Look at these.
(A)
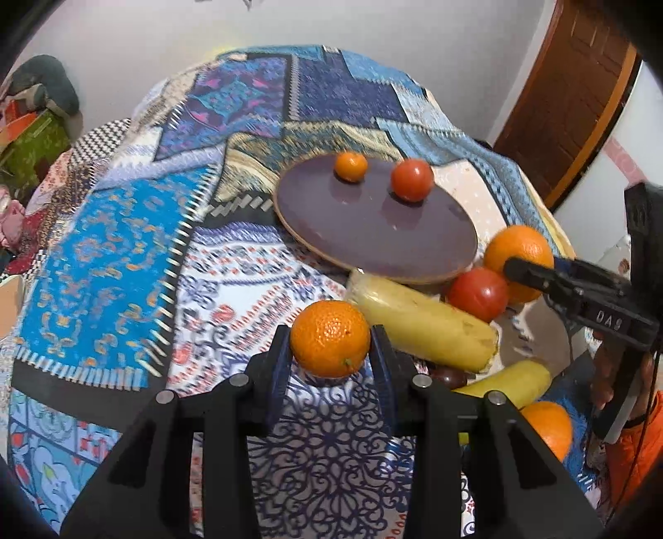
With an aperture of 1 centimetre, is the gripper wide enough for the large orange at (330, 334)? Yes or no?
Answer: no
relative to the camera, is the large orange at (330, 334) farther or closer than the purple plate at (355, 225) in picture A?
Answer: closer
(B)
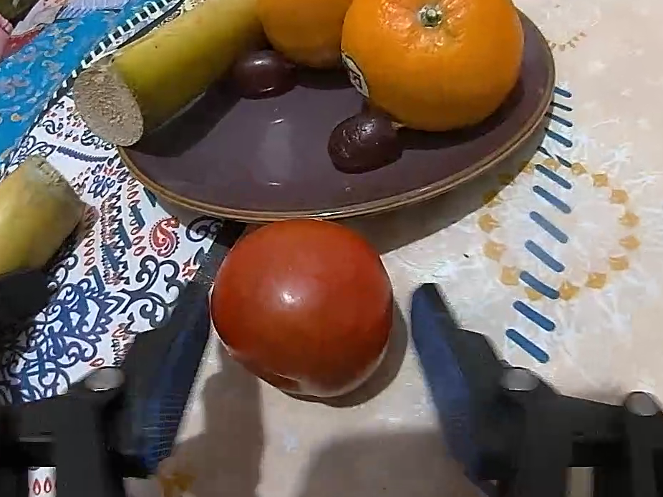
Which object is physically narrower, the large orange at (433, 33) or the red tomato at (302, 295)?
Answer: the red tomato
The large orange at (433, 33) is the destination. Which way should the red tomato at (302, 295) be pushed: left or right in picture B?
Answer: right
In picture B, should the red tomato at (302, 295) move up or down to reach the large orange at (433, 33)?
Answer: up
